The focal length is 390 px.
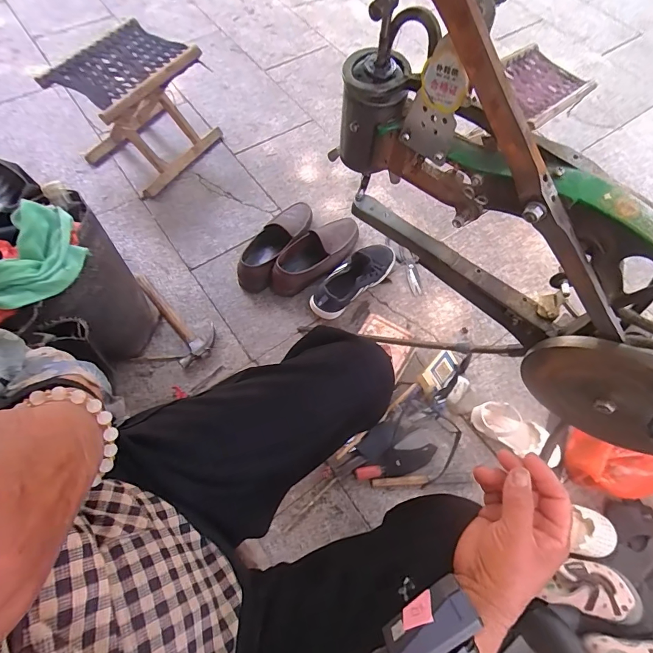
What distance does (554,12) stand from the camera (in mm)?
1498

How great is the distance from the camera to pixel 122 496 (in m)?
0.340

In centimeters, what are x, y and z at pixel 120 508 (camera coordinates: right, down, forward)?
(-17.5, 15.4, 33.3)

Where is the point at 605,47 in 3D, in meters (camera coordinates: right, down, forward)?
(1.056, -1.057, 1.436)

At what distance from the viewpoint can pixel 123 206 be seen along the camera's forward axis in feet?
3.689

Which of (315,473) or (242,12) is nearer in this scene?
(315,473)

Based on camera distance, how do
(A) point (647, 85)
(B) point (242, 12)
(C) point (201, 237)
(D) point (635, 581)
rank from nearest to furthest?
(D) point (635, 581) < (C) point (201, 237) < (A) point (647, 85) < (B) point (242, 12)

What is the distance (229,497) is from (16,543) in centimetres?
27.1

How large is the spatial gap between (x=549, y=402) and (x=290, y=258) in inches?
25.98

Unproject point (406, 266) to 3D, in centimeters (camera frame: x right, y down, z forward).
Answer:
(20.8, -15.7, 99.8)

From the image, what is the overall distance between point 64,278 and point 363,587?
0.673 m

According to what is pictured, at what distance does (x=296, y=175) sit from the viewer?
3.886 ft

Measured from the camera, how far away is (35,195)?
0.808 meters

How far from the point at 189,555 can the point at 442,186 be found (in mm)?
405

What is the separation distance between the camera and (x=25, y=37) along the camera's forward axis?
1.580 m

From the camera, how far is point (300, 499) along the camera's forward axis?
75.8 centimetres

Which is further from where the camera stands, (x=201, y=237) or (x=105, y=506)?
(x=201, y=237)

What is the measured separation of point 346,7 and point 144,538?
2123 millimetres

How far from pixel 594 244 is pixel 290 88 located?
1.430 meters

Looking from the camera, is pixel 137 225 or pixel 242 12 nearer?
pixel 137 225

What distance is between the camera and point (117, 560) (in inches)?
11.66

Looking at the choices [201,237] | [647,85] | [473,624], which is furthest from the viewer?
[647,85]

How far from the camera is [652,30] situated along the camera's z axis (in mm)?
1467
